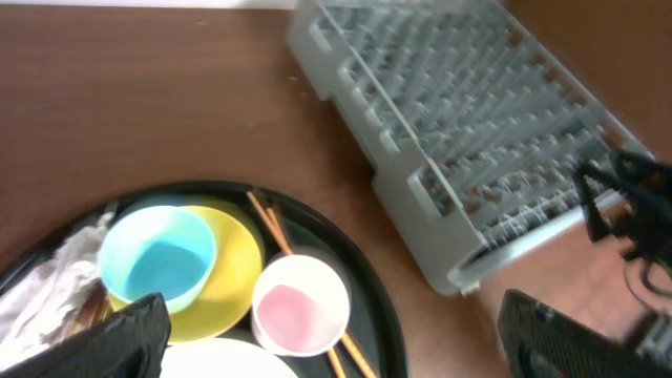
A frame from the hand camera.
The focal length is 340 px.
1. If a right-to-left scan line sweeps across the photo, does it pass the gripper before or after the light-blue cup located at [158, 253]?
before
2. Starting at the pink cup located at [299, 299] and applying the offset to the light-blue cup located at [158, 253] twice, on which side of the light-blue cup located at [158, 253] do you land, left or right?
left
